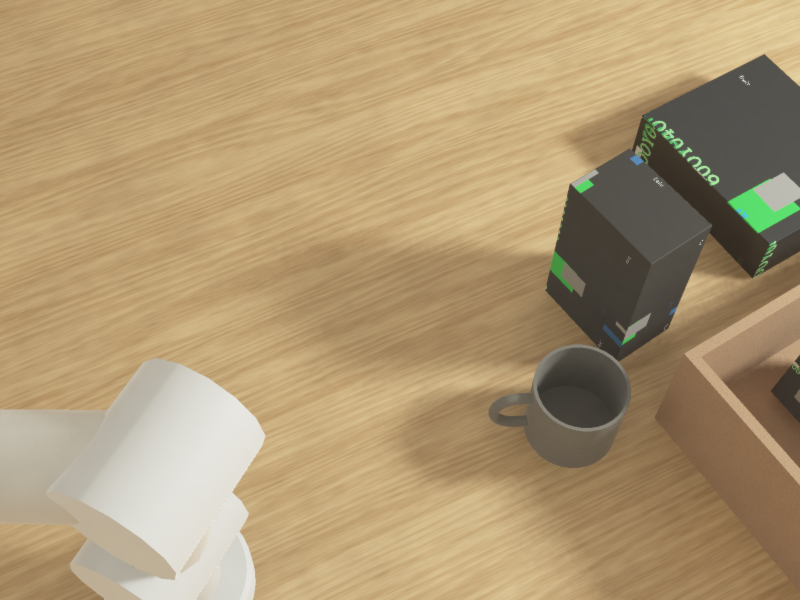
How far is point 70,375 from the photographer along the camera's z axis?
1037 millimetres

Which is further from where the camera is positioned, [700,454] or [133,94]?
[133,94]

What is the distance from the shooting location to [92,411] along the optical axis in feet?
2.264

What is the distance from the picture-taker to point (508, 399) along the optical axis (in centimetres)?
95.6

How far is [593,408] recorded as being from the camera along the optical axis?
1.022 meters

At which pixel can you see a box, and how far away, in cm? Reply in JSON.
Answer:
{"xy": [624, 254], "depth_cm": 93.4}

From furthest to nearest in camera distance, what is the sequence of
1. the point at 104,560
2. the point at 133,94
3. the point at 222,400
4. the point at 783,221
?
the point at 133,94, the point at 783,221, the point at 104,560, the point at 222,400

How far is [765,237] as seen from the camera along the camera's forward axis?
1.061 metres

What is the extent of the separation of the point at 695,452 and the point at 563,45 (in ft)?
1.722

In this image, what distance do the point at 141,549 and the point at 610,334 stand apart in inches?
20.75

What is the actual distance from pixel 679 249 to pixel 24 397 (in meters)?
0.605

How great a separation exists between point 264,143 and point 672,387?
0.509m

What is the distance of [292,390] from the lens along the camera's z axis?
1032 mm

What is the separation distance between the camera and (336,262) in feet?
3.642

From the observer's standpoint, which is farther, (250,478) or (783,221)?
(783,221)

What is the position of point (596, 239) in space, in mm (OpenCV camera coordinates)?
(171, -53, 961)

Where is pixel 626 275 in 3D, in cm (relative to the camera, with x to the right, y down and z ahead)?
(19.4, -2.1, 94.9)

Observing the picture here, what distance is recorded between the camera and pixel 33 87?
48.43 inches
